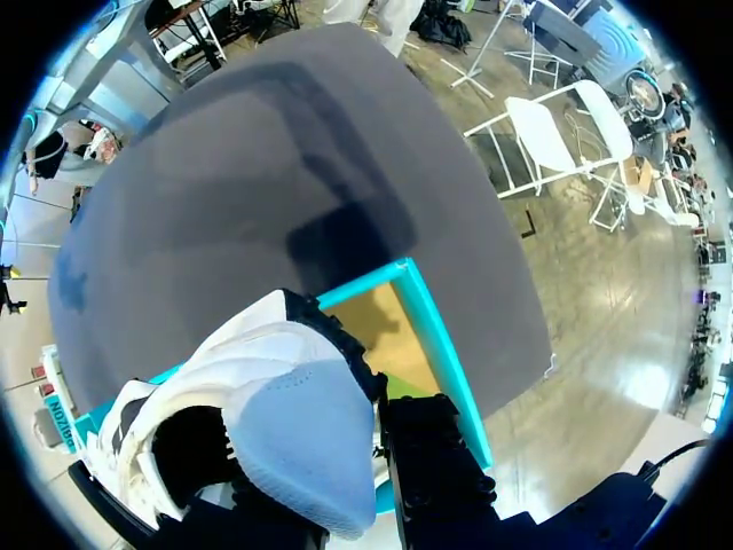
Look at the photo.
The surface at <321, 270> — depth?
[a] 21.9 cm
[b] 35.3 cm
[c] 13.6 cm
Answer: b
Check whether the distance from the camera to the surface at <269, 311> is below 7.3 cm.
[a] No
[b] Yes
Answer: a
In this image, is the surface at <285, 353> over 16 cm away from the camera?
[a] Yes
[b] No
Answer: b
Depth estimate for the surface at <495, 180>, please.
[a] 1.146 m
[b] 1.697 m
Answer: a
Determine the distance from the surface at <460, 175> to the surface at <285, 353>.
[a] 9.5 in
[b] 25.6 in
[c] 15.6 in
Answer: c
